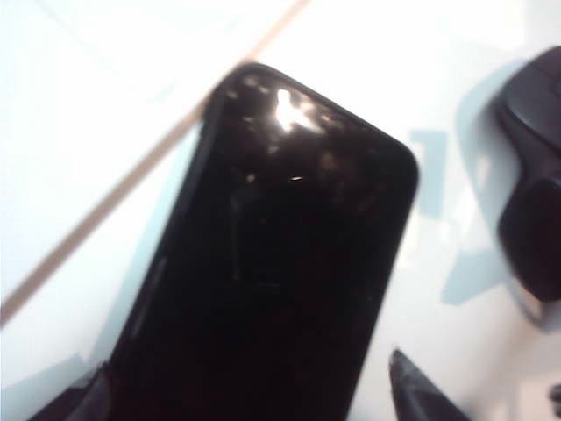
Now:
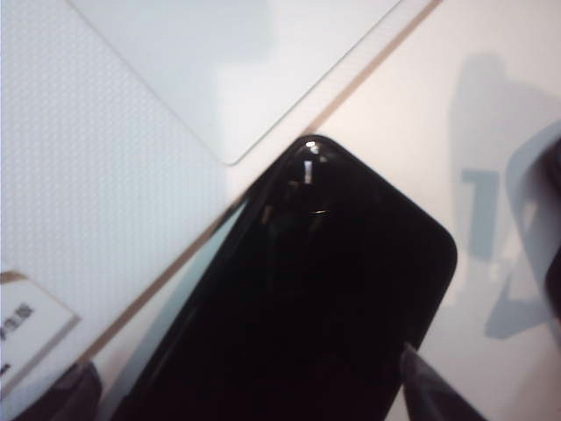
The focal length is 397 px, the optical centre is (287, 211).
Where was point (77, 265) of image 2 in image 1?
out of view
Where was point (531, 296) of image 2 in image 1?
[487, 255]
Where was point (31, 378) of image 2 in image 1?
out of view
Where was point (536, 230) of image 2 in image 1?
[490, 187]
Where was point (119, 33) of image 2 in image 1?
out of view
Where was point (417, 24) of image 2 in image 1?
out of view
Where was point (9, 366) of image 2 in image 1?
out of view
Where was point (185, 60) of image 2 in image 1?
out of view
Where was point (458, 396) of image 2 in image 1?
on the gripper
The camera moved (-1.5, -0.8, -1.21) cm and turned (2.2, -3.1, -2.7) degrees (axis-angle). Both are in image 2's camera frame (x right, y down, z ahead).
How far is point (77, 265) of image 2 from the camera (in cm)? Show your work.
Match in image 1: out of view, so can't triangulate
Depth ≈ 10.8 cm
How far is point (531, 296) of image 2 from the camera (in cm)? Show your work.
Match in image 1: (487, 255)
Lens distortion: small
Without the rotation = (487, 255) rotated by (-2.2, 3.1, 2.7) degrees = (513, 282)
Parallax in x = 513 - 531 = -18 px
Pixels from centre = 513 - 287 = 226 px
Depth = (focal length * move right - pixels from centre * move ahead) / parallax = (397 * (-1.5) - 226 * (-1.21)) / (-18) = (-595.5 - (-273.46)) / (-18) = -322.04 / (-18) = 17.9 cm
